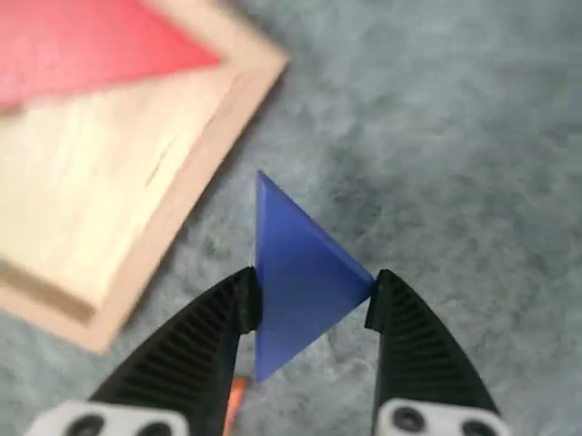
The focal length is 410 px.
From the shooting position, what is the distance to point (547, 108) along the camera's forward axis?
136 millimetres

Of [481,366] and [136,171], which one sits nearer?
[136,171]

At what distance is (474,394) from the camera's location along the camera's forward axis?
81 millimetres

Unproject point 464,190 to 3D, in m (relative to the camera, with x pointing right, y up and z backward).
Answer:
(0.058, 0.010, -0.145)

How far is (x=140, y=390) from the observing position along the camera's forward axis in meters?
0.079

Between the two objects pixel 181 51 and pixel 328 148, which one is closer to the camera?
pixel 181 51

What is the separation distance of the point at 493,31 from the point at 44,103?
0.458ft

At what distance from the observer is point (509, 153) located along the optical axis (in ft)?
0.462

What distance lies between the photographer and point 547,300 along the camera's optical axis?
0.534ft

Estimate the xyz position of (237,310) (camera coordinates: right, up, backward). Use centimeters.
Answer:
(-1.7, -2.5, -11.1)

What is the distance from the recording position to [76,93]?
0.412 ft

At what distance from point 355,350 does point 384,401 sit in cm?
9.0

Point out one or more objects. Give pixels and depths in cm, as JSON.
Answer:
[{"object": "blue triangle", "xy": [295, 264], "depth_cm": 11.8}]

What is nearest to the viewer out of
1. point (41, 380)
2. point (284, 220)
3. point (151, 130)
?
point (284, 220)

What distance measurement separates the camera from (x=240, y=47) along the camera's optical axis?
117 mm

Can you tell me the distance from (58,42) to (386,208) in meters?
0.112

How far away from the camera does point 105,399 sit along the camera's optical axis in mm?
76

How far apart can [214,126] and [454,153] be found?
8.0 cm
